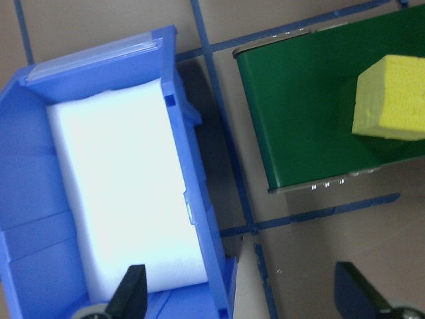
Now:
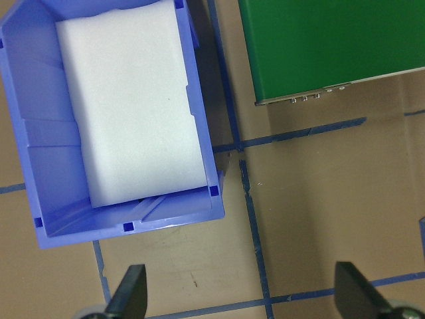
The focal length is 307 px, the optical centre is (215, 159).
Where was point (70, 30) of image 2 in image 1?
[62, 114]
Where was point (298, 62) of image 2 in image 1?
[316, 144]
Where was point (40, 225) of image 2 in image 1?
out of view
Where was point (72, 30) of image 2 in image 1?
[64, 113]
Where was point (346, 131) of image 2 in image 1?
[377, 209]
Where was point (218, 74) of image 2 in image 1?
[225, 149]
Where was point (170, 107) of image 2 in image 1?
[172, 192]
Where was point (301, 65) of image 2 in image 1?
[319, 147]
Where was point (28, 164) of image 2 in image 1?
[9, 284]
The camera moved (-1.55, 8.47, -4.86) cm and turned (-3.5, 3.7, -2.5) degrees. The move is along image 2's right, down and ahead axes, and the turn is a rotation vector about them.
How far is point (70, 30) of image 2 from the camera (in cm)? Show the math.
Same point in image 1: (62, 114)
Lens distortion: small
Without the rotation = (62, 114) rotated by (3.5, -3.7, 2.5) degrees = (37, 85)
Parallax in y = 85 - 30 = 55 px
Pixels from centre = 85 - 159 = -74 px
Depth = (focal length * move down - pixels from centre * move ahead) / parallax = (307 * 8.47 - (-74) * (-4.86)) / 55 = (2600.29 - 359.64) / 55 = 2240.65 / 55 = 40.7 cm
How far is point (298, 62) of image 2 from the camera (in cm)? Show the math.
Same point in image 1: (316, 144)
Lens distortion: small
Without the rotation = (316, 144) rotated by (3.5, -3.7, 2.5) degrees = (296, 130)
Parallax in y = 130 - 62 = 68 px
Pixels from centre = 130 - 159 = -29 px
Depth = (focal length * move down - pixels from centre * move ahead) / parallax = (307 * 8.47 - (-29) * (-4.86)) / 68 = (2600.29 - 140.94) / 68 = 2459.35 / 68 = 36.2 cm
